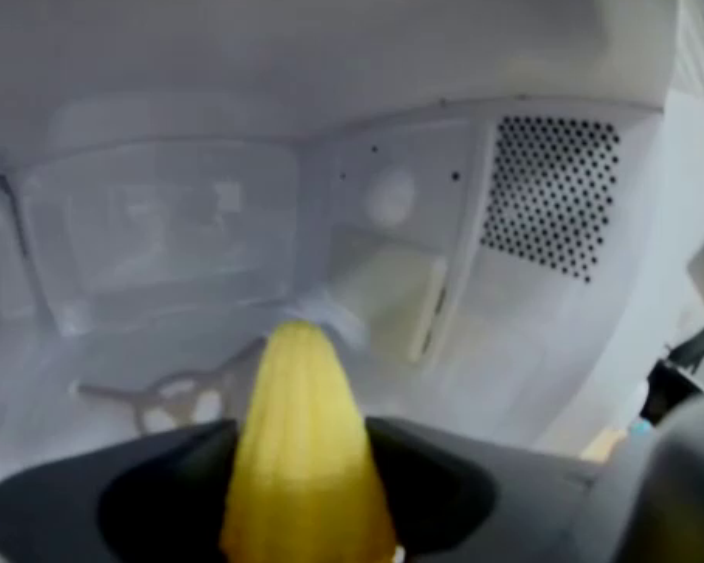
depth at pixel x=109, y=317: 15.6 centimeters
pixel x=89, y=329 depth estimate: 14.2 centimeters
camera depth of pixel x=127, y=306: 16.8 centimeters
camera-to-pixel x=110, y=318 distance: 15.8 centimeters
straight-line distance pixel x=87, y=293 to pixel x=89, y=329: 4.0 centimeters
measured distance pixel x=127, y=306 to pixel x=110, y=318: 2.5 centimeters
